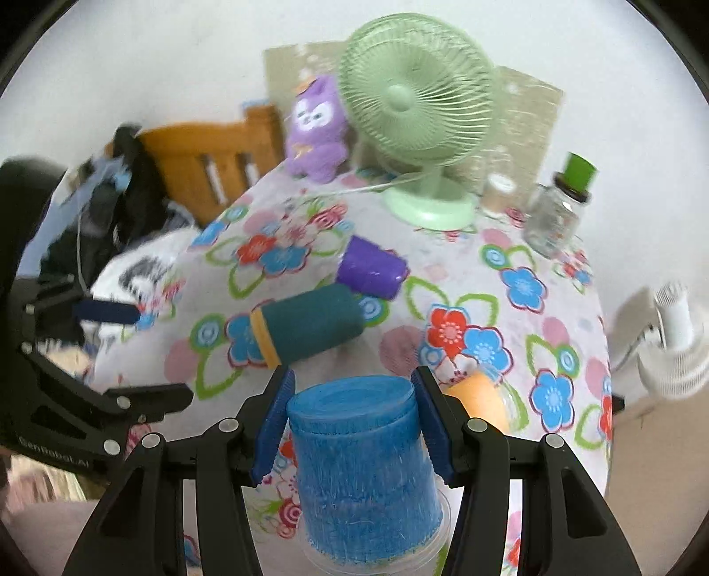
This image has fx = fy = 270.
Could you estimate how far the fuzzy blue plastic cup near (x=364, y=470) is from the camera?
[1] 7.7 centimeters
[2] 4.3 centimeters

1

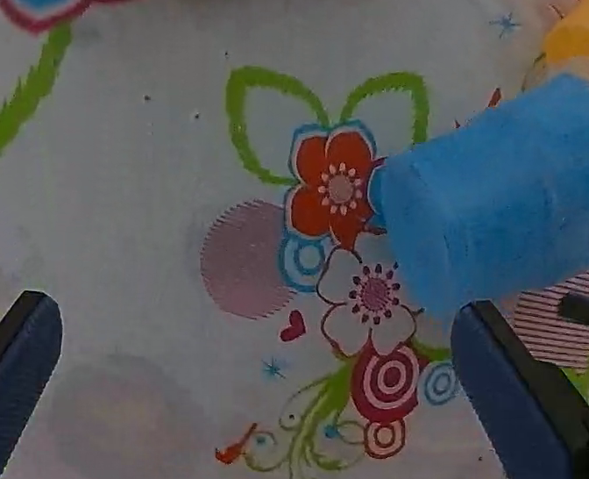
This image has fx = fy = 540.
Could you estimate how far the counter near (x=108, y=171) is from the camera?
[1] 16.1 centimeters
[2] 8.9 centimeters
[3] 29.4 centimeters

1

